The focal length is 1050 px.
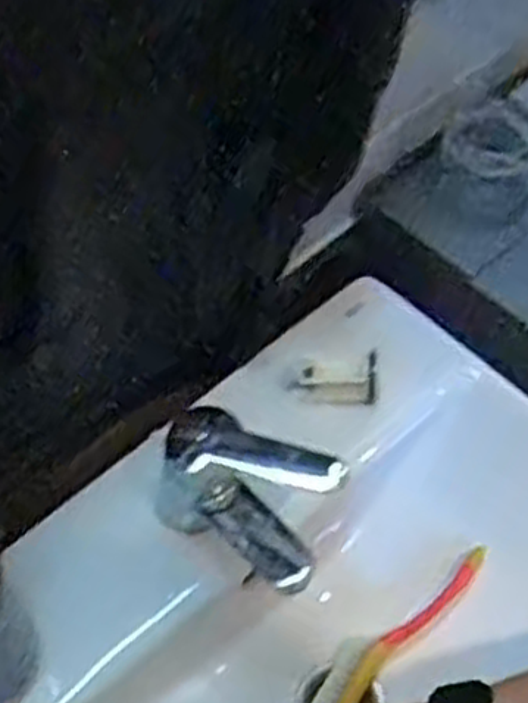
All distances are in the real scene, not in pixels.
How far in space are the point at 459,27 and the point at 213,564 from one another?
437mm

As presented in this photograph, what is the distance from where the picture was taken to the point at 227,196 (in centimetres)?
73.0

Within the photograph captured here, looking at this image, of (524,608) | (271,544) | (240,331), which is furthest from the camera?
(240,331)

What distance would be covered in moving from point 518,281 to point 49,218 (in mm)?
348

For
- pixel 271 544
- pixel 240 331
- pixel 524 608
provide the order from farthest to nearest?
pixel 240 331 → pixel 524 608 → pixel 271 544

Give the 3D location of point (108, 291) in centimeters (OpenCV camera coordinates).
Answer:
(-11.1, -4.1, 75.8)

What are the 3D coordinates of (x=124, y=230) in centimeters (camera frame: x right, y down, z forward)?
(-9.6, -8.2, 74.3)

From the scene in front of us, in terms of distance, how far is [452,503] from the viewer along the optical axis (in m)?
0.72

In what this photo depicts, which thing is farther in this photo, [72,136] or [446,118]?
[446,118]

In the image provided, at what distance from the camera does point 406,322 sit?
2.483ft

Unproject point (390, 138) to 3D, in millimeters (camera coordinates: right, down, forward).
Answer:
(95, -157, 824)

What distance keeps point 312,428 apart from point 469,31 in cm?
32.4

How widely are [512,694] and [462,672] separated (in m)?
0.29

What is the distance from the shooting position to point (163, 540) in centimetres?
68.3

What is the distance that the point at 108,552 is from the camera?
676 millimetres

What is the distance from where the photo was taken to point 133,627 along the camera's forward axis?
0.66 metres

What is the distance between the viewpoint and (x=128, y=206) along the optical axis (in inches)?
28.90

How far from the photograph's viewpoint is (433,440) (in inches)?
28.42

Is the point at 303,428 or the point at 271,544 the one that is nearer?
the point at 271,544

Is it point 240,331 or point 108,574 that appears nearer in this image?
point 108,574

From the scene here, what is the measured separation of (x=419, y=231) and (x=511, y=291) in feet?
0.27

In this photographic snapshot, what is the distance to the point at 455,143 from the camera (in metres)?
0.80

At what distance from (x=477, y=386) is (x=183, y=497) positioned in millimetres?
216
